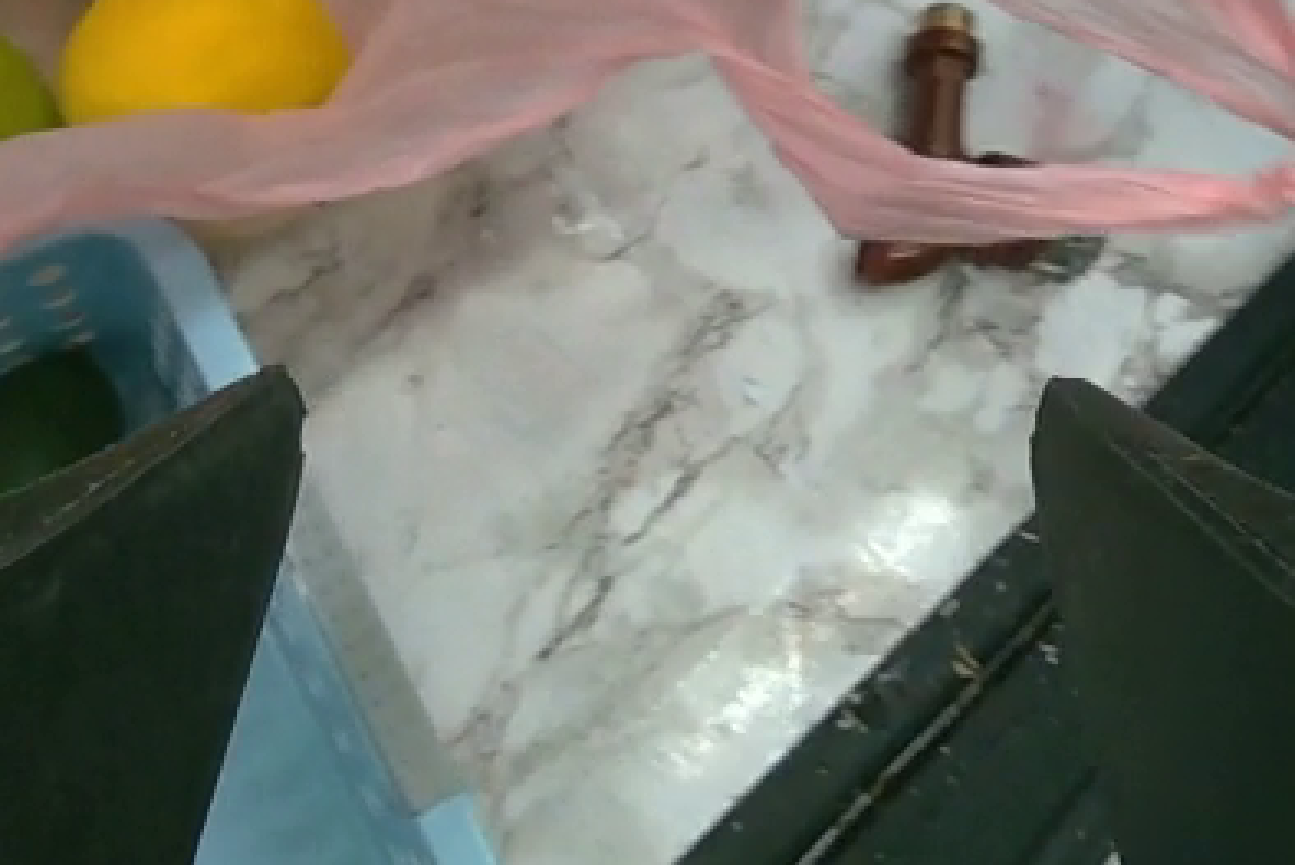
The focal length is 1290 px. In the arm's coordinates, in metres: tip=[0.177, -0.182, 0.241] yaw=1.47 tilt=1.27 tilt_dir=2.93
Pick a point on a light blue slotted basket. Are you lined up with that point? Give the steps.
Light blue slotted basket: at (103, 307)
Where the gripper would land, going straight down: (418, 612)
Gap right in the image ≈ -0.085 m
Gap up in the image ≈ 0.062 m
Image right, in the arm's axes = (cos(yaw), sin(yaw)) = (cos(1.47), sin(1.47)) = (0.101, 0.995)
Image up, in the arm's axes = (-sin(yaw), cos(yaw)) = (-0.995, 0.101)
Move = gap right · image right + gap up · image up = -0.085 · (0.101, 0.995) + 0.062 · (-0.995, 0.101) = (-0.070, -0.078) m
Target = tip + move = (0.177, -0.182) + (-0.070, -0.078) = (0.107, -0.260) m
Distance to move = √((-0.070)² + (-0.078)²) = 0.105 m
Lined up (within 0.02 m)? 0.105 ≥ 0.02, so no
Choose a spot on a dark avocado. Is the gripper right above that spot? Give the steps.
Dark avocado: at (37, 419)
Where the gripper would land, going straight down: (418, 612)
Gap right in the image ≈ -0.095 m
Gap up in the image ≈ 0.035 m
Image right, in the arm's axes = (cos(yaw), sin(yaw)) = (cos(1.47), sin(1.47)) = (0.101, 0.995)
Image up, in the arm's axes = (-sin(yaw), cos(yaw)) = (-0.995, 0.101)
Move = gap right · image right + gap up · image up = -0.095 · (0.101, 0.995) + 0.035 · (-0.995, 0.101) = (-0.044, -0.091) m
Target = tip + move = (0.177, -0.182) + (-0.044, -0.091) = (0.133, -0.273) m
Distance to move = √((-0.044)² + (-0.091)²) = 0.101 m
Lined up (within 0.02 m)? 0.101 ≥ 0.02, so no
